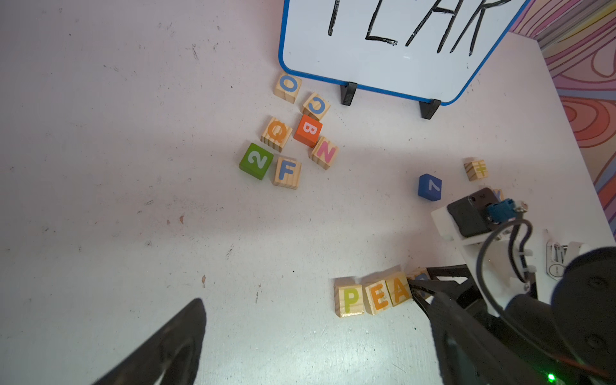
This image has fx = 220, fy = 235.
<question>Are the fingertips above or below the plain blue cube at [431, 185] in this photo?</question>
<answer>below</answer>
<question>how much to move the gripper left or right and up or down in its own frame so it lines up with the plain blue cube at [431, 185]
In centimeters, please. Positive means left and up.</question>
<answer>-18.0, -5.1</answer>
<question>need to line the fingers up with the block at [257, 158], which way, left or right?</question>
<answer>left</answer>
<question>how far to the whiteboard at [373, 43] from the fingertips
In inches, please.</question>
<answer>12.0</answer>
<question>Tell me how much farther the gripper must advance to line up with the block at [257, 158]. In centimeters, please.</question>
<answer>17.8</answer>
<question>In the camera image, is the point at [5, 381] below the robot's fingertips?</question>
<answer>yes</answer>
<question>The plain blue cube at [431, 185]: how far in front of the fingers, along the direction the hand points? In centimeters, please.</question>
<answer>22.5</answer>
